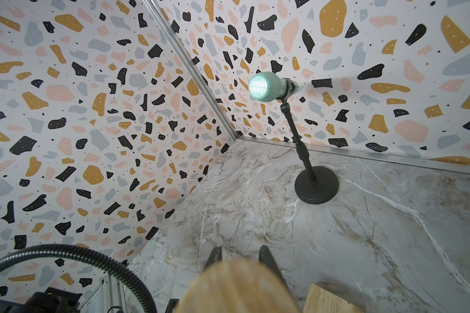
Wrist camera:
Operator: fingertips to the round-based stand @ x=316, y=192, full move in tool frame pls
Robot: Right by 7.8 inches, then down by 7.9 inches, then forward by 12.3 inches
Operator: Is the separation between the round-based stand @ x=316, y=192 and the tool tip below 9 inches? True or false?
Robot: False
